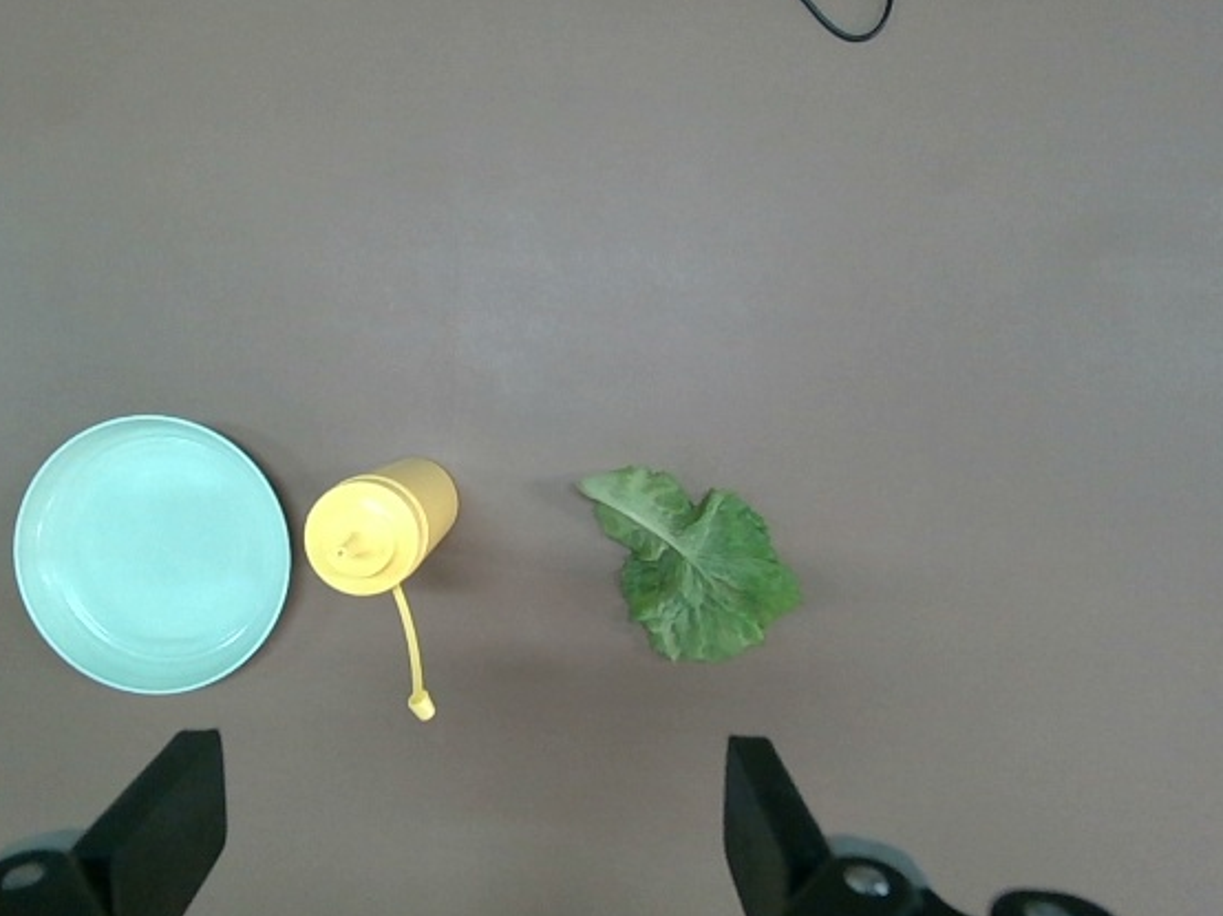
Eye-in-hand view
Edge to edge, the green lettuce leaf @ (x=707, y=586) spans 109 mm.
The estimated width of the blue plate @ (x=153, y=559) is 197 mm.
From where the picture was taken, the blue plate @ (x=153, y=559) is about 616 mm away.
Of the green lettuce leaf @ (x=707, y=586) and the yellow squeeze bottle @ (x=374, y=526), the camera is closer to the yellow squeeze bottle.
